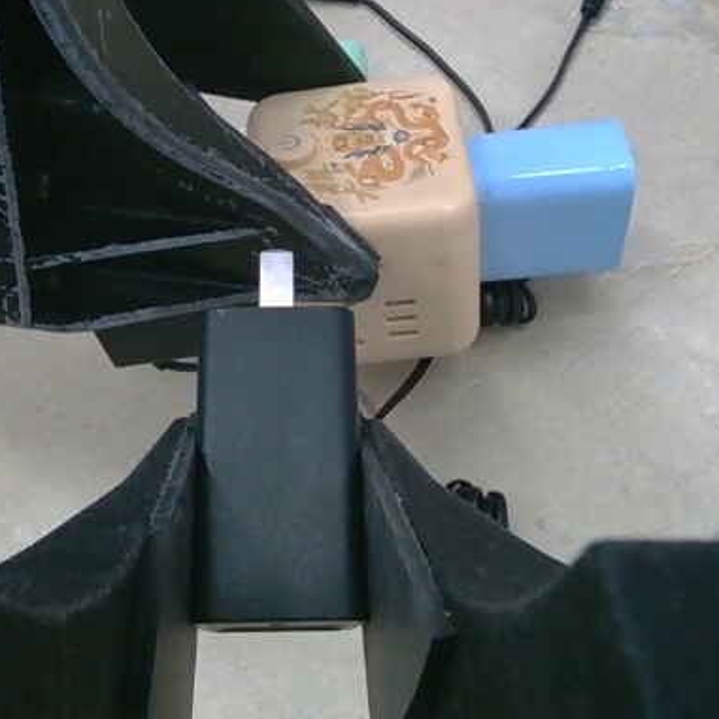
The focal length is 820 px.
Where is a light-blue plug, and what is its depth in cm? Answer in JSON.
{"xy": [551, 172], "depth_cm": 21.0}
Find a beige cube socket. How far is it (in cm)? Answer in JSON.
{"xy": [363, 138], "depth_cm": 20.7}
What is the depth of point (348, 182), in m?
0.197
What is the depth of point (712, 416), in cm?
23.3
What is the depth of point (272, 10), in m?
0.207
